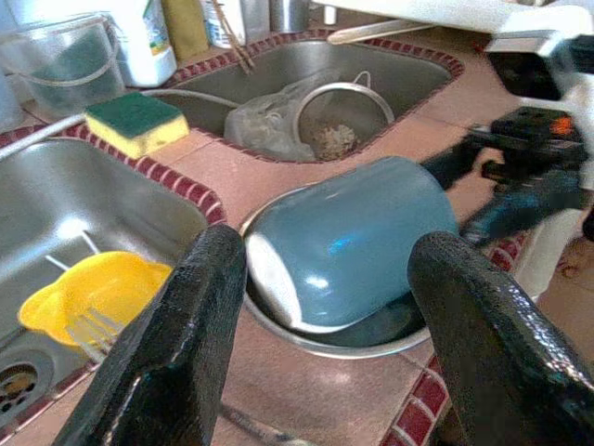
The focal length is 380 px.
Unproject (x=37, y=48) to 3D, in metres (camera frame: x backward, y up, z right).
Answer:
(-0.382, 0.179, -0.270)

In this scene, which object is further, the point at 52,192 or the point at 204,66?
the point at 204,66

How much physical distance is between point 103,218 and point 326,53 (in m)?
0.50

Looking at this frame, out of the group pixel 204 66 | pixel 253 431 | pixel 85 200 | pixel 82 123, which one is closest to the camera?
pixel 253 431

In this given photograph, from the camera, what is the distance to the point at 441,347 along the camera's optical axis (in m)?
0.09

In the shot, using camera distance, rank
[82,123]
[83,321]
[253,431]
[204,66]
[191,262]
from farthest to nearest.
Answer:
[204,66], [82,123], [83,321], [253,431], [191,262]

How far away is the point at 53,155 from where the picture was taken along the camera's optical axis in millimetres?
429

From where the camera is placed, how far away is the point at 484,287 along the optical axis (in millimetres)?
72

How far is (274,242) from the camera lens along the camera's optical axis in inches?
7.65

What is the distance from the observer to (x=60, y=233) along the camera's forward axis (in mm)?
481

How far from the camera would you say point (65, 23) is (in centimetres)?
39.3

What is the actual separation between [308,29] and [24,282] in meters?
0.64

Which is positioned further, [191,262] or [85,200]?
[85,200]

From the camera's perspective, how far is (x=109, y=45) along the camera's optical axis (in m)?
0.44

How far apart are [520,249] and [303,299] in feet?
0.62

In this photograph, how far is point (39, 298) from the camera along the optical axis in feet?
1.22

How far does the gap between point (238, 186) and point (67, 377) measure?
0.623ft

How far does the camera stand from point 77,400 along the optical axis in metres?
0.20

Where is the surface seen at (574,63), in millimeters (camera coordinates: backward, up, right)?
(-208, 89, 156)

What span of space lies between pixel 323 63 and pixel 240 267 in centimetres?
70.6

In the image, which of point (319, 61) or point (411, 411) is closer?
point (411, 411)

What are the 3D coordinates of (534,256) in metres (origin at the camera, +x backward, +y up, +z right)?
(-0.296, -0.028, 0.189)

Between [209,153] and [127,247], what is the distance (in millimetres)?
195
